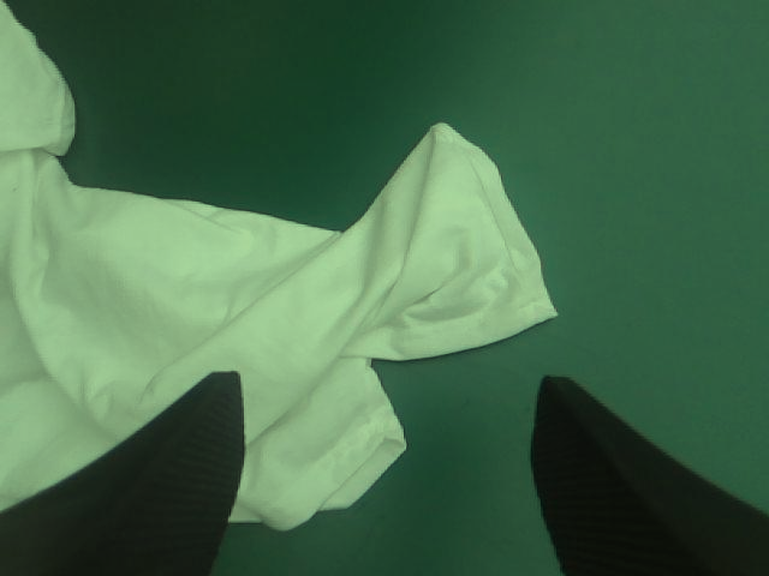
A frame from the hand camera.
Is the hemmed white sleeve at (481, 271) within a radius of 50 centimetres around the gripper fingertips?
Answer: yep
